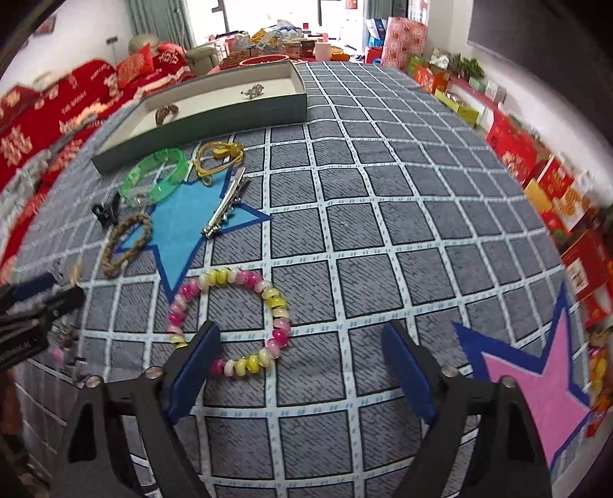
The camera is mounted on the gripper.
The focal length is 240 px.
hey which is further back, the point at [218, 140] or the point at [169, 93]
The point at [169, 93]
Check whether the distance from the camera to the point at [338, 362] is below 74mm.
No
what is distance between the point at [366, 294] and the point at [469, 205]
Around 132mm
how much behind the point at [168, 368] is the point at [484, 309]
Around 46mm
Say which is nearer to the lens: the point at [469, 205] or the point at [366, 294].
The point at [366, 294]
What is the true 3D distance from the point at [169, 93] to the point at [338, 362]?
Around 488mm
